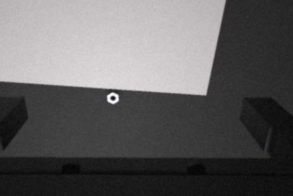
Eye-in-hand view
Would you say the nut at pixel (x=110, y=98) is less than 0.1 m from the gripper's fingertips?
No
